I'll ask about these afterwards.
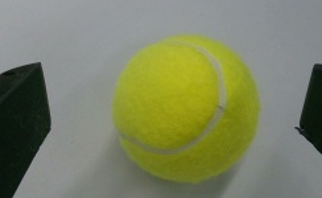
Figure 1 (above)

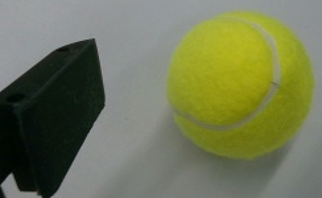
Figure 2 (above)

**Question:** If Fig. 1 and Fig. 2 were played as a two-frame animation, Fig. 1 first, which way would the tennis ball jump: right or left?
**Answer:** Right.

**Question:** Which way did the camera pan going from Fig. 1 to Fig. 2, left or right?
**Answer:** Left.

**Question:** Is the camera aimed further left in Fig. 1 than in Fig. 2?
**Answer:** No.

